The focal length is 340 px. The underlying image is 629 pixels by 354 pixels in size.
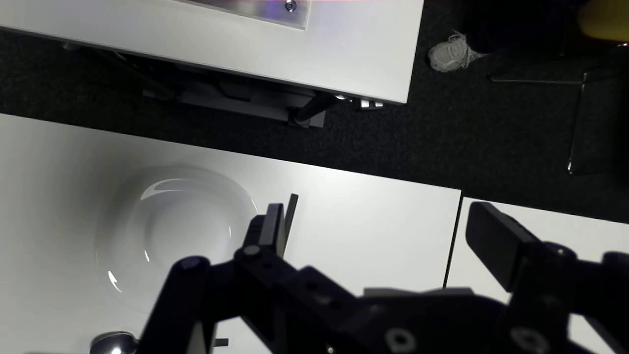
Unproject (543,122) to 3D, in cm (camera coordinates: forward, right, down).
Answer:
(146.2, 101.5, -23.4)

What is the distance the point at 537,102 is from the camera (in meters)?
1.453

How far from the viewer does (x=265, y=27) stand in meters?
0.496

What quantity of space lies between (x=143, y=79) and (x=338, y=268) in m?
0.830

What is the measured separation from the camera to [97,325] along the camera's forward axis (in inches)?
19.33

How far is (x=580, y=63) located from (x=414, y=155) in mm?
854

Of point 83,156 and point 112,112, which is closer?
point 83,156

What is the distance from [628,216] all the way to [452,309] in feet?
6.731

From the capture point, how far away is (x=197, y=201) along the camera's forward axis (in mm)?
498

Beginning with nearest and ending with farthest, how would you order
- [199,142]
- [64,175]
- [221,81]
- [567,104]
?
[64,175]
[221,81]
[199,142]
[567,104]

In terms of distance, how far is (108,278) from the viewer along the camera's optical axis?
48.7 cm

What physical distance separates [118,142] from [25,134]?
12.0cm

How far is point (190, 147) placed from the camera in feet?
1.618

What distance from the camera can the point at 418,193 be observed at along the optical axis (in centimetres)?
55.3

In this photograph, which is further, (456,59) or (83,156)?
(456,59)

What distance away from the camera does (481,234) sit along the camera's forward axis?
5.78 inches

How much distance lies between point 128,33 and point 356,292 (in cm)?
51.4

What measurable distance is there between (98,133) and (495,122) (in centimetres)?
145.8

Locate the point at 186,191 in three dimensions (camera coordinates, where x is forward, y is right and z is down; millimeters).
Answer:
(493, -180, 21)

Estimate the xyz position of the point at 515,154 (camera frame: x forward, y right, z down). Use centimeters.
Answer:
(145.2, 88.9, -9.5)

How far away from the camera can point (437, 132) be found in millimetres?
1395

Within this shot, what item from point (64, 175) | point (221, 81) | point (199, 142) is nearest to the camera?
point (64, 175)
